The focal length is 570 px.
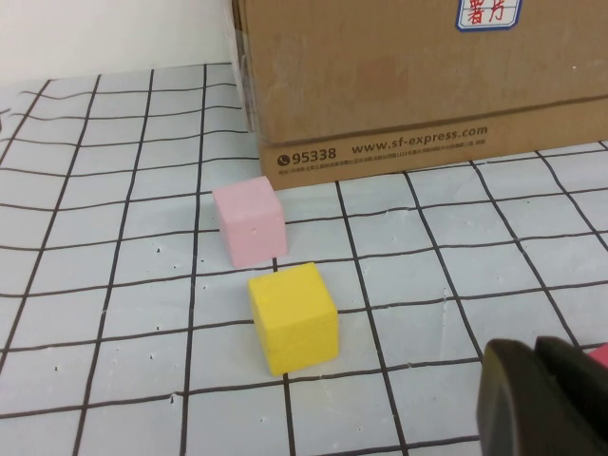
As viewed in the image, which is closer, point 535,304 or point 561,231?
point 535,304

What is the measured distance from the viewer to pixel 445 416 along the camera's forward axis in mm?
261

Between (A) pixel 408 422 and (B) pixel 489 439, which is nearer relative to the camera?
(B) pixel 489 439

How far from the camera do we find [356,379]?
0.28 meters

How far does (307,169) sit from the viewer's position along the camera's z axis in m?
0.39

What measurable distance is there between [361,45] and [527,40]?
10.3cm

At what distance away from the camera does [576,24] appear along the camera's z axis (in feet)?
1.14

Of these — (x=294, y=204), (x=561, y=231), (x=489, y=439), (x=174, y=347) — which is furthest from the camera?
(x=294, y=204)

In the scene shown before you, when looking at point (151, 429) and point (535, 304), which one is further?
point (535, 304)

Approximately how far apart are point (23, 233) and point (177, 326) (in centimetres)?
14.2

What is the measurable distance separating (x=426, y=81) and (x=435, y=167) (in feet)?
0.23

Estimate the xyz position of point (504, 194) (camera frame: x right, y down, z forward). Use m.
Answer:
(0.134, -0.027, 0.380)

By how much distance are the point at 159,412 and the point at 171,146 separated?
0.24 m

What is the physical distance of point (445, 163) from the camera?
15.95 inches

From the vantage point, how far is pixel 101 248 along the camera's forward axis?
0.36m

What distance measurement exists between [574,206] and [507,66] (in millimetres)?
98

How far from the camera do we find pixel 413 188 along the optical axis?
389 mm

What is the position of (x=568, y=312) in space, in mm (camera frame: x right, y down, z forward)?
(140, 40, 303)

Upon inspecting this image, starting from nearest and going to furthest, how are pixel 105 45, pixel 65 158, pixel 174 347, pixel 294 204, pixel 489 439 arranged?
pixel 489 439, pixel 174 347, pixel 294 204, pixel 65 158, pixel 105 45

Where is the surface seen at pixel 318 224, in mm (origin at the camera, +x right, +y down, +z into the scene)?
(12, -7, 368)

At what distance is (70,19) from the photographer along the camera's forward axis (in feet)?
1.68

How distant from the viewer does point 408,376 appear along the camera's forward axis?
0.28 metres

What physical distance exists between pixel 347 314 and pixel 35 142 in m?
0.30
